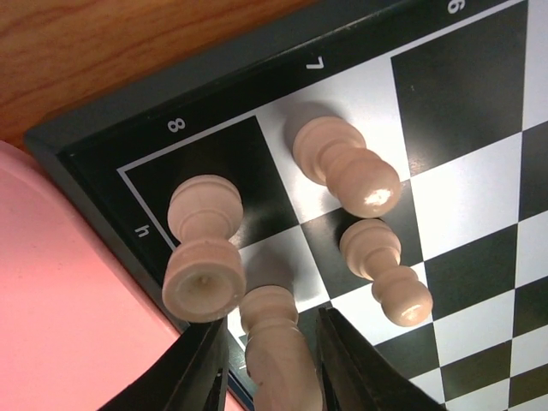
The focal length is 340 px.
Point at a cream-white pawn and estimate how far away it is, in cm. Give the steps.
Position in the image: (278, 359)
Opposite edges: (246, 357), (306, 345)
Size in the image = √((306 - 246)² + (357 - 345)²) = 61 px
Real size ≈ 1.5 cm
Distance from the camera = focal length · real size / size in the image = 340 · 1.5 / 61 = 8.4 cm
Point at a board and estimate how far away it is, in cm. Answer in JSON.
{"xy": [440, 83], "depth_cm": 7.6}
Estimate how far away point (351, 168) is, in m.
0.057
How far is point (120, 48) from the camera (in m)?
0.075
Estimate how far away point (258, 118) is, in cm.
7.3
